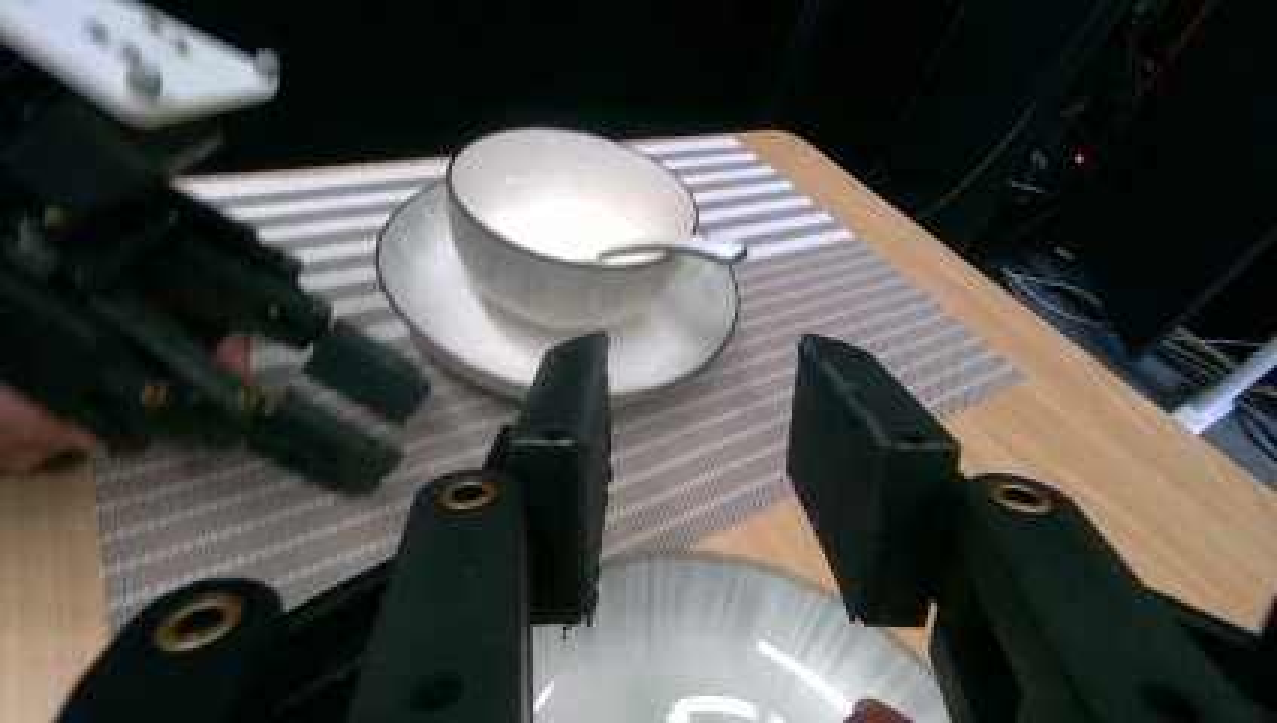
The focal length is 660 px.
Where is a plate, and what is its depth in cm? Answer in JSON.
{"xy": [480, 338], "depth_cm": 31.3}
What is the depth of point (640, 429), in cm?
30.0
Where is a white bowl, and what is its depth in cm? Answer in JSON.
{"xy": [561, 194], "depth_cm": 33.9}
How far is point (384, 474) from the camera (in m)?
0.198
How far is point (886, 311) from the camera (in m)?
0.417
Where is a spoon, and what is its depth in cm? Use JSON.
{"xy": [706, 248], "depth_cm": 26.1}
